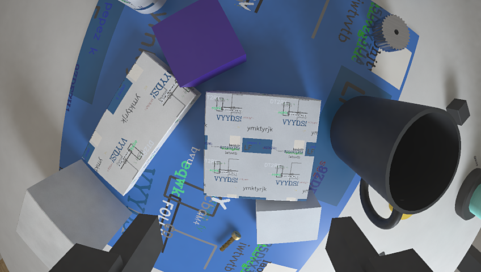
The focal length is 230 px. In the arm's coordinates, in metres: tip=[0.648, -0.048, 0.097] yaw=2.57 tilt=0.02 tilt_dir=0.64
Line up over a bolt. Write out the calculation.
Bolt: at (233, 237)
Going straight down, the gripper lands at: (246, 162)
Gap right in the picture: about -0.014 m
Gap up in the picture: about -0.104 m
Picture right, in the arm's axes = (cos(yaw), sin(yaw)) = (cos(2.57), sin(2.57)) = (-0.841, 0.541)
Picture up, in the arm's axes = (-sin(yaw), cos(yaw)) = (-0.541, -0.841)
Move = gap right * picture right + gap up * picture up = -0.014 * (-0.841, 0.541) + (-0.104) * (-0.541, -0.841) = (0.068, 0.080) m
Target = tip + move = (0.648, -0.048) + (0.068, 0.080) = (0.716, 0.032) m
Length of the move = sqrt(0.068^2 + 0.080^2) = 0.105 m
Lined up to begin with (within 0.02 m)? 0.105 >= 0.02, so no
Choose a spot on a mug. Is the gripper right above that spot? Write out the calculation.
Mug: at (415, 156)
Going straight down, the gripper lands at: (246, 162)
Gap right in the picture: about 0.160 m
Gap up in the picture: about 0.009 m
Picture right, in the arm's axes = (cos(yaw), sin(yaw)) = (cos(2.57), sin(2.57)) = (-0.841, 0.541)
Picture up, in the arm's axes = (-sin(yaw), cos(yaw)) = (-0.541, -0.841)
Move = gap right * picture right + gap up * picture up = 0.160 * (-0.841, 0.541) + 0.009 * (-0.541, -0.841) = (-0.139, 0.079) m
Target = tip + move = (0.648, -0.048) + (-0.139, 0.079) = (0.509, 0.031) m
Length of the move = sqrt((-0.139)^2 + 0.079^2) = 0.160 m
Lined up (within 0.02 m)? 0.160 >= 0.02, so no
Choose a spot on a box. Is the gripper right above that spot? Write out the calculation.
Box: at (259, 145)
Going straight down, the gripper lands at: (246, 162)
Gap right in the picture: about 0.011 m
Gap up in the picture: about 0.015 m
Picture right, in the arm's axes = (cos(yaw), sin(yaw)) = (cos(2.57), sin(2.57)) = (-0.841, 0.541)
Picture up, in the arm's axes = (-sin(yaw), cos(yaw)) = (-0.541, -0.841)
Move = gap right * picture right + gap up * picture up = 0.011 * (-0.841, 0.541) + 0.015 * (-0.541, -0.841) = (-0.017, -0.007) m
Target = tip + move = (0.648, -0.048) + (-0.017, -0.007) = (0.631, -0.055) m
Length of the move = sqrt((-0.017)^2 + (-0.007)^2) = 0.018 m
Lined up (within 0.02 m)? 0.018 < 0.02, so yes
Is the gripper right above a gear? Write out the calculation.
Gear: at (391, 33)
Going straight down, the gripper lands at: (246, 162)
Gap right in the picture: about 0.146 m
Gap up in the picture: about 0.126 m
Picture right, in the arm's axes = (cos(yaw), sin(yaw)) = (cos(2.57), sin(2.57)) = (-0.841, 0.541)
Picture up, in the arm's axes = (-sin(yaw), cos(yaw)) = (-0.541, -0.841)
Move = gap right * picture right + gap up * picture up = 0.146 * (-0.841, 0.541) + 0.126 * (-0.541, -0.841) = (-0.191, -0.027) m
Target = tip + move = (0.648, -0.048) + (-0.191, -0.027) = (0.457, -0.075) m
Length of the move = sqrt((-0.191)^2 + (-0.027)^2) = 0.193 m
Lined up (within 0.02 m)? 0.193 >= 0.02, so no
